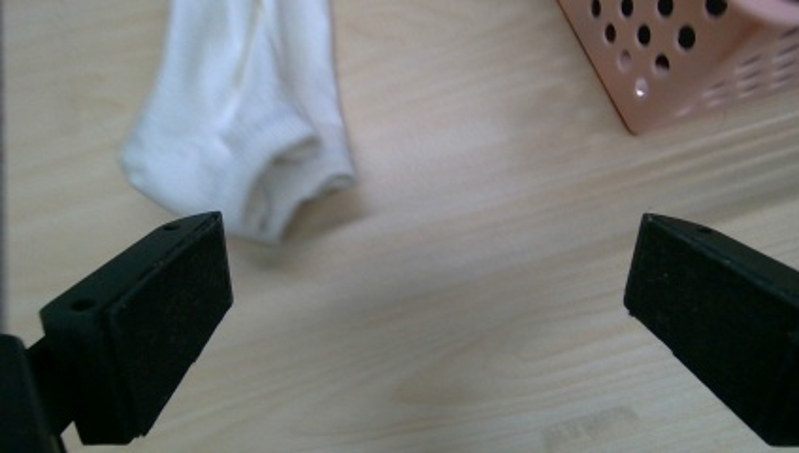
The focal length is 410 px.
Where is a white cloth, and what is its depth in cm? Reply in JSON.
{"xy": [236, 150], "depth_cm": 14.9}
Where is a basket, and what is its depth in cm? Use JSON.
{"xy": [688, 57], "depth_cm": 14.6}
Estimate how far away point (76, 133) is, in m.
0.201
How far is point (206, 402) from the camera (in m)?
0.166
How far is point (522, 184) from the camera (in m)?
0.190
